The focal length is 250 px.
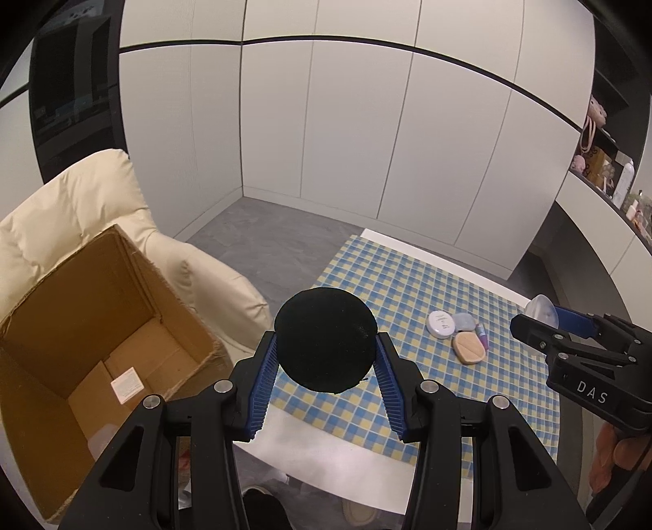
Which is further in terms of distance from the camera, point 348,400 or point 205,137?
point 205,137

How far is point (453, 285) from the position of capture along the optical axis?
50.5 cm

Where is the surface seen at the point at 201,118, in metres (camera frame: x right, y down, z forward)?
(-0.604, -0.773, 0.943)

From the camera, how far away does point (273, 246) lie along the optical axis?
1247mm

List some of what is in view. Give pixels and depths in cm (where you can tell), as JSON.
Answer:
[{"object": "cream armchair", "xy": [82, 204]}, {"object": "grey-blue case", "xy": [463, 321], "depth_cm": 42.1}, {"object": "open cardboard box", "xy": [102, 338]}, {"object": "checked tablecloth", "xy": [408, 281], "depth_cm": 49.9}, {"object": "small pink-purple tube", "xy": [482, 335], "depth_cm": 39.4}, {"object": "round black disc", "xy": [325, 338], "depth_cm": 11.7}]

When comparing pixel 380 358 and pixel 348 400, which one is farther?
pixel 348 400

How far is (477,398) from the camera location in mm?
322

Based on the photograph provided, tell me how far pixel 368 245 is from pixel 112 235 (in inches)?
20.31

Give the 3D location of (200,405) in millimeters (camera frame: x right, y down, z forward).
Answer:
(-38, 40, 63)

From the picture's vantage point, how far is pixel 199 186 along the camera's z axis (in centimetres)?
116.3

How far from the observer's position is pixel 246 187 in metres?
1.532

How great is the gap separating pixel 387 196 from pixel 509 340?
3.317 ft

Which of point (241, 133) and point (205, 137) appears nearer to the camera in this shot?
point (205, 137)

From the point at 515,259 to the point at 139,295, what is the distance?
65.23 inches

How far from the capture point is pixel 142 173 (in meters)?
0.772

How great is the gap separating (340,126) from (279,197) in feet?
2.000

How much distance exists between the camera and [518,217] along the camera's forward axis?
0.995m

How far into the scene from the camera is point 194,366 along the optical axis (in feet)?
1.189
